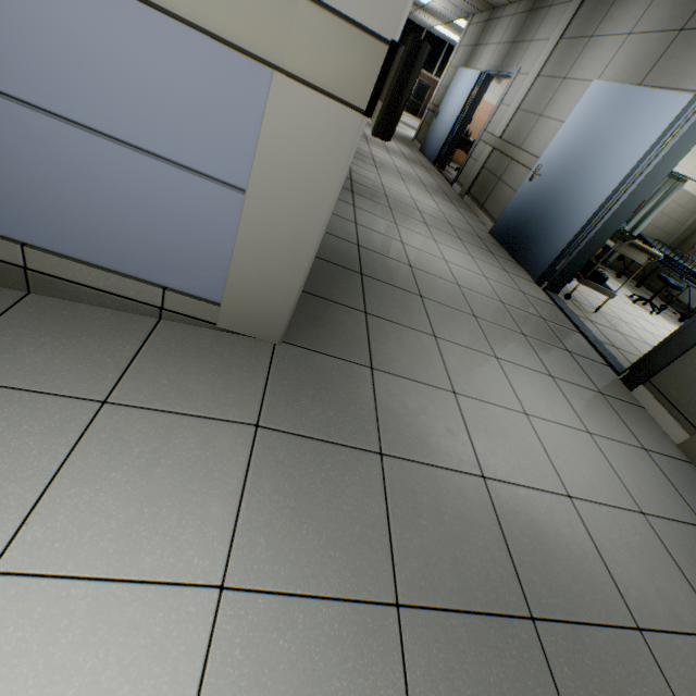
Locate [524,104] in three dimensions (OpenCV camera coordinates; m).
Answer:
(2.96, -4.07, 5.82)

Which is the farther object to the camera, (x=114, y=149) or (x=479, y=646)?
(x=114, y=149)

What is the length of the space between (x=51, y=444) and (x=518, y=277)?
448cm

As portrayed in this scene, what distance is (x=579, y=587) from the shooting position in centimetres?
130

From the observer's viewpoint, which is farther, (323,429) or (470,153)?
(470,153)

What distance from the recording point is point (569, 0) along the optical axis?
18.0ft

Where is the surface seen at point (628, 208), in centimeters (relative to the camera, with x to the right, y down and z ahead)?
(291, -145, 362)

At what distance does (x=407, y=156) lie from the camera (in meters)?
8.36

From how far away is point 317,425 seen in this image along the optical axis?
4.49 feet

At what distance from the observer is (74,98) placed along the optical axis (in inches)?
40.9

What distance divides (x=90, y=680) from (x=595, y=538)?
5.93 feet

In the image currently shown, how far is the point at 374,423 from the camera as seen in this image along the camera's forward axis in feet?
4.92

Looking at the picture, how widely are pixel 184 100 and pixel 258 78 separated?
0.24 m

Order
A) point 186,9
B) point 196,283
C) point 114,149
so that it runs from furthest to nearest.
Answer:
point 196,283, point 114,149, point 186,9

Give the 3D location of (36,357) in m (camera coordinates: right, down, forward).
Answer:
(-1.09, 0.03, 1.22)

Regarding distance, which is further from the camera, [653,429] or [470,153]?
[470,153]

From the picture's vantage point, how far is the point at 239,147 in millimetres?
1131

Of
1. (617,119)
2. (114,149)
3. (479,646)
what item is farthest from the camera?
(617,119)

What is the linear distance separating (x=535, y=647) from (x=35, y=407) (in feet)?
5.65

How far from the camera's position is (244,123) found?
42.9 inches

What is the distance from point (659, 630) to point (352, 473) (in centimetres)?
130

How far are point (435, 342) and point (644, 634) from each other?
154 cm

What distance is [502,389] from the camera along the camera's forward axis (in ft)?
7.01
